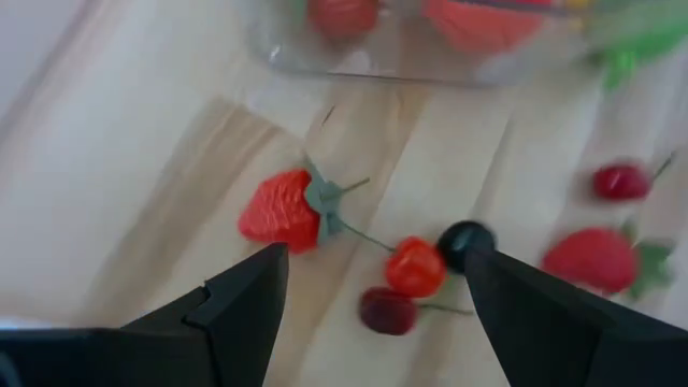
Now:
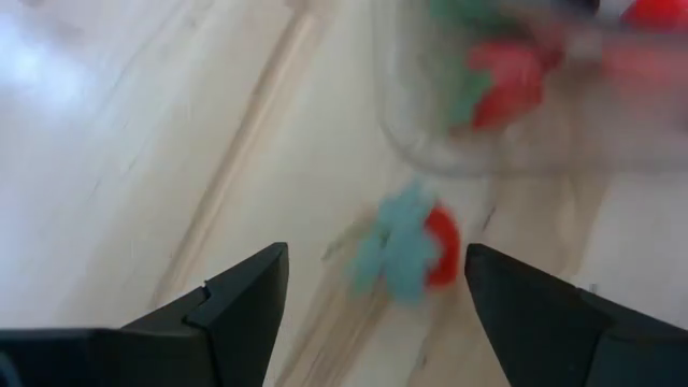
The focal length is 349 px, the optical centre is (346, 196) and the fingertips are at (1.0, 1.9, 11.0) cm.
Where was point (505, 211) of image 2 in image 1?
[342, 109]
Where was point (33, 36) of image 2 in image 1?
out of view
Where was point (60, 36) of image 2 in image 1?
out of view
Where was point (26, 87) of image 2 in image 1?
out of view
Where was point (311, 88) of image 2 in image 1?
out of view
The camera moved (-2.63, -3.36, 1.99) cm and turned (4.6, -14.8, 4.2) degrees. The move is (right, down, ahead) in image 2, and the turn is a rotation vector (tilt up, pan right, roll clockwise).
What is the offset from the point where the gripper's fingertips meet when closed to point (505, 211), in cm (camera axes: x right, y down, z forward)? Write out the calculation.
In image 1: (342, 109)
Lens distortion: small
Corrected for the turn = (342, 109) rotated by (-4.6, 14.8, -4.2) degrees = (428, 134)
Disparity in x = 428 - 505 = -77 px
Pixels from centre = 428 - 346 = 82 px
Depth = (focal length * move right - pixels from centre * move ahead) / disparity = (349 * (-2.63) - 82 * 1.99) / (-77) = (-917.87 - 163.18) / (-77) = -1081.05 / (-77) = 14.0 cm
Right of the camera = (x - centre x) * depth / focal length = (505 - 346) * 14.0 / 349 = 6.4 cm
Down from the camera = (y - centre y) * depth / focal length = (211 - 196) * 14.0 / 349 = 0.6 cm
From the fingertips = (right, down, depth) - fingertips = (6.4, 0.6, 14.0) - (1.0, 1.9, 11.0) = (5.4, -1.3, 3.0) cm
Is that point where the fingertips would close? no
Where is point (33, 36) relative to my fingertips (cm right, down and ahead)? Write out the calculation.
In image 1: out of view, so can't triangulate
Depth by eye: about 15.0 cm
Right of the camera: about -13.6 cm
Down from the camera: about -7.0 cm
From the fingertips = (right, down, depth) - fingertips = (-13.6, -7.0, 15.0) - (1.0, 1.9, 11.0) = (-14.6, -8.9, 4.0) cm
Is that point where the fingertips would close? no
